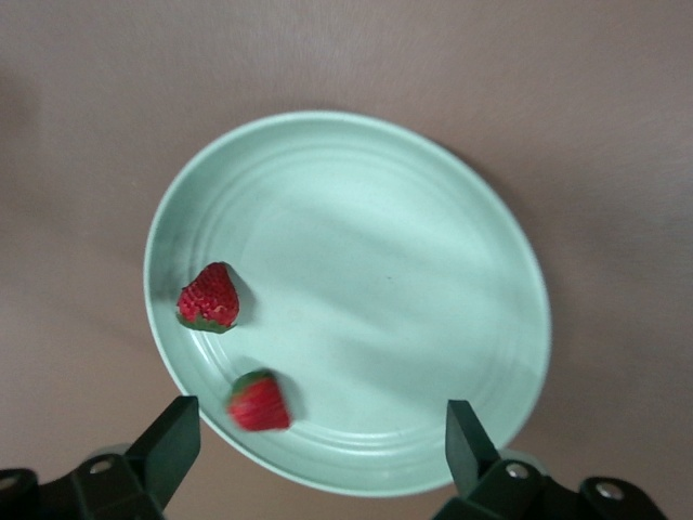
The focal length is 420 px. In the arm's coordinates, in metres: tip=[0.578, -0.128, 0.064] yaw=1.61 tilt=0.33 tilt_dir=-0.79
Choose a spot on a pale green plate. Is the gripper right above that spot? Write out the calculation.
Pale green plate: at (433, 282)
Spot straight below the gripper: (359, 346)
Gap right in the picture ≈ 0.038 m
Gap up in the picture ≈ 0.040 m
Picture right, in the arm's axes = (cos(yaw), sin(yaw)) = (cos(1.61), sin(1.61)) = (-0.039, 0.999)
Picture up, in the arm's axes = (-sin(yaw), cos(yaw)) = (-0.999, -0.039)
Move = gap right × picture right + gap up × picture up = 0.038 × (-0.039, 0.999) + 0.040 × (-0.999, -0.039) = (-0.041, 0.036) m
Target = tip + move = (0.578, -0.128) + (-0.041, 0.036) = (0.537, -0.092) m
Distance to move = √((-0.041)² + 0.036²) = 0.055 m
Lined up (within 0.02 m)? 0.055 ≥ 0.02, so no
